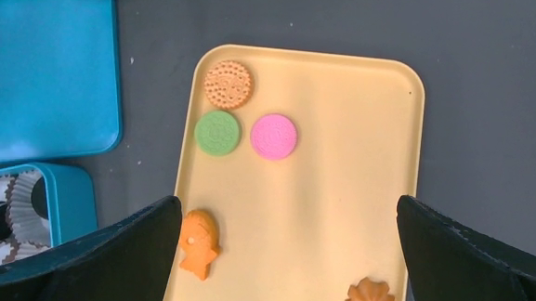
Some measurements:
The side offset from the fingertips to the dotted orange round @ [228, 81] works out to 2.5 inches left.
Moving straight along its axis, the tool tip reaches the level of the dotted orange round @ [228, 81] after 7.9 inches.
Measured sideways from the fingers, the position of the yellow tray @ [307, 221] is 0.5 inches right.
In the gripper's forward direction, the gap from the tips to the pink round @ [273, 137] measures 6.2 inches.
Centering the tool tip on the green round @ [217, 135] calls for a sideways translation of 2.8 inches left.
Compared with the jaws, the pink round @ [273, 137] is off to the left.
